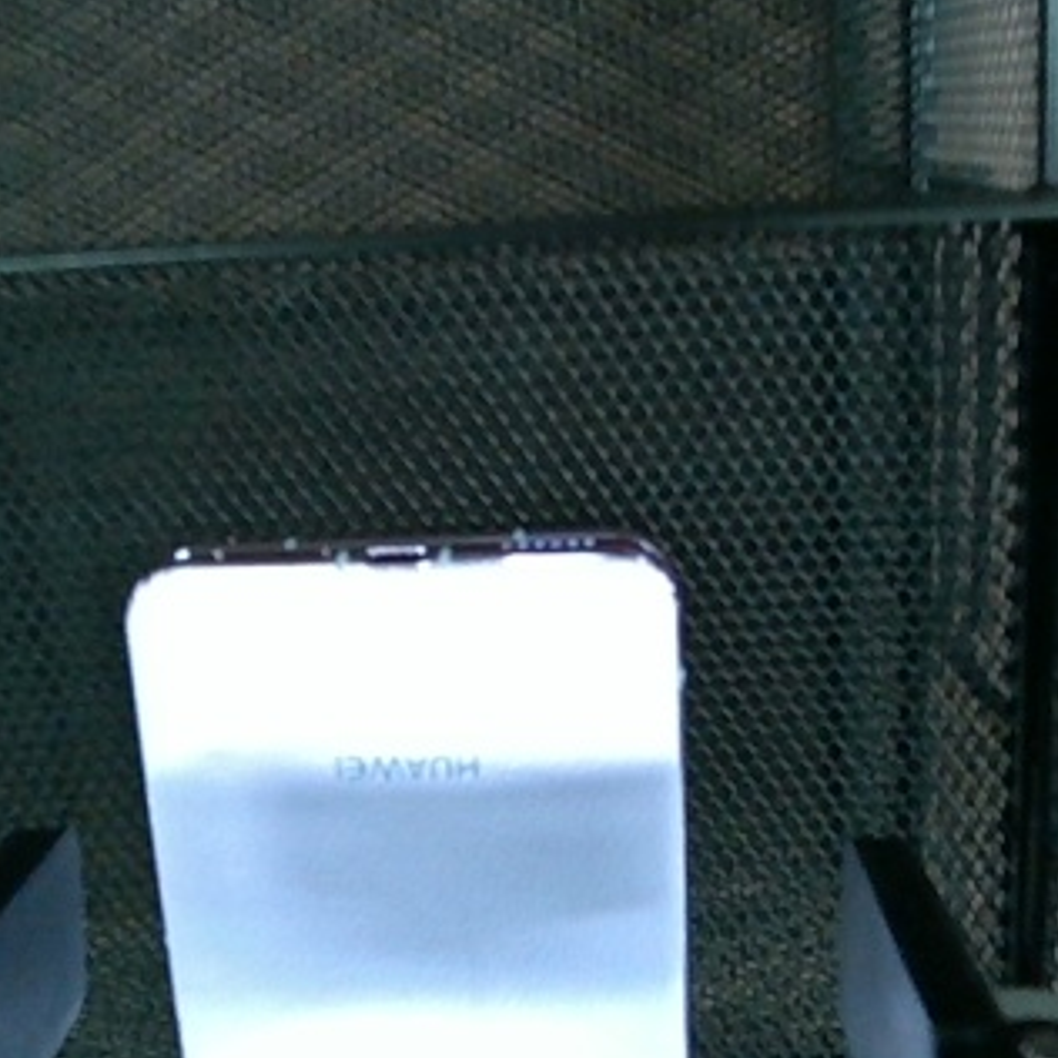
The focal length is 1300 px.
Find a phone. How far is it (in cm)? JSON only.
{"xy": [410, 832], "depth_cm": 17.9}
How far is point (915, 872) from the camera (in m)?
0.137
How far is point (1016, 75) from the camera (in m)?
0.186
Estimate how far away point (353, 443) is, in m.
0.307
